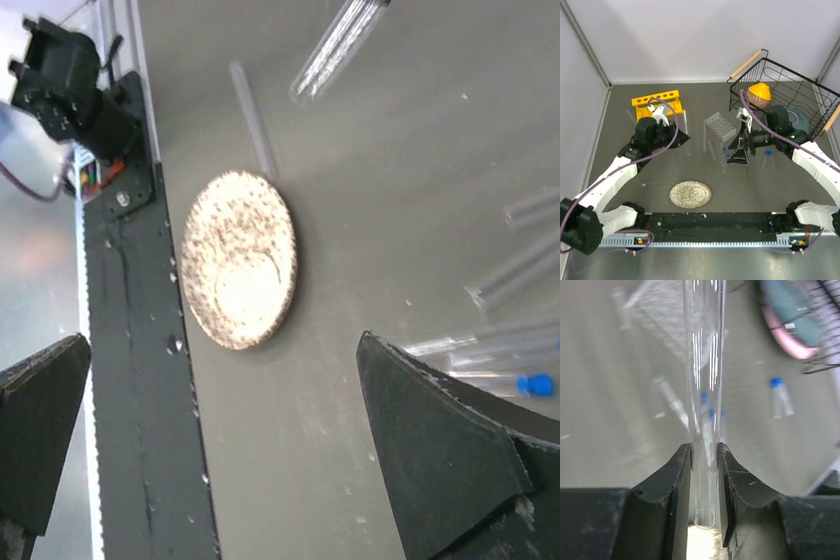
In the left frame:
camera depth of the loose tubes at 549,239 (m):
0.296
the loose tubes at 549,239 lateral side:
right
